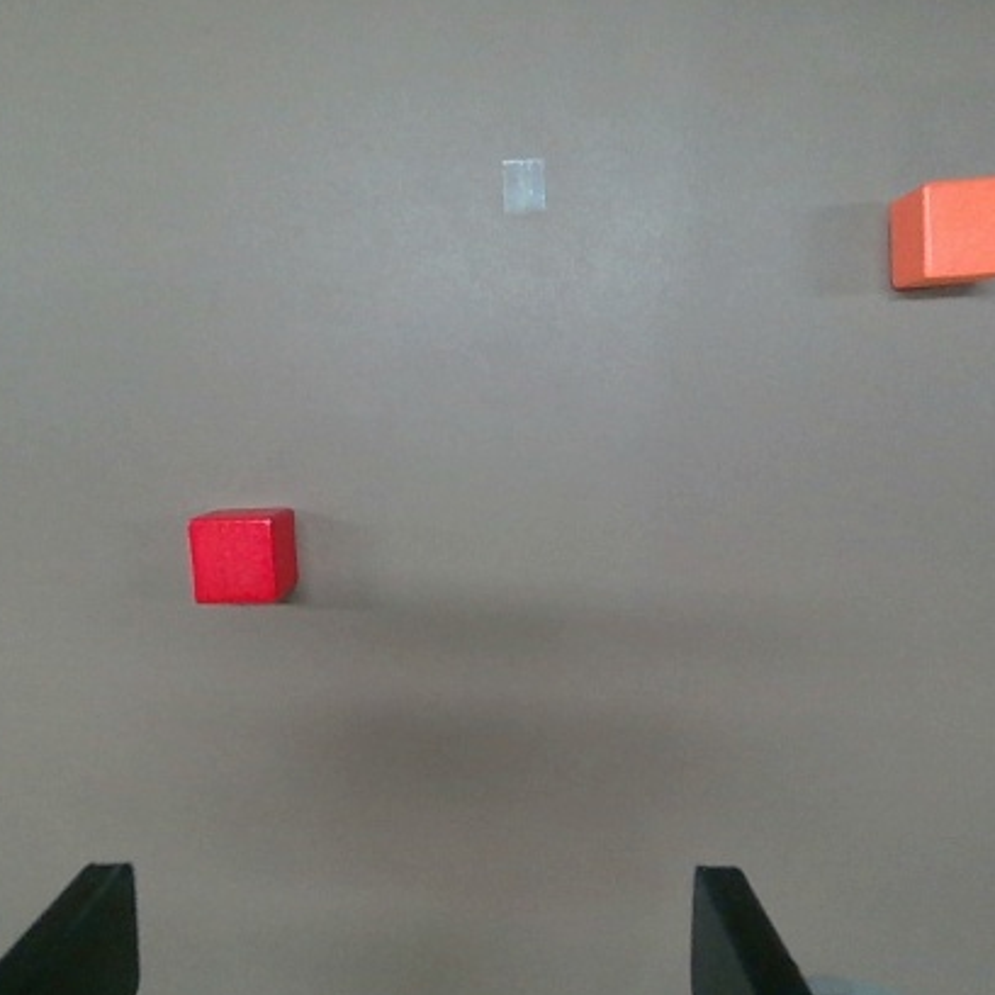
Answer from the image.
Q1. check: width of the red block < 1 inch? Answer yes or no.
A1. No.

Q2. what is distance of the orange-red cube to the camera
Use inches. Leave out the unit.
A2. 19.7

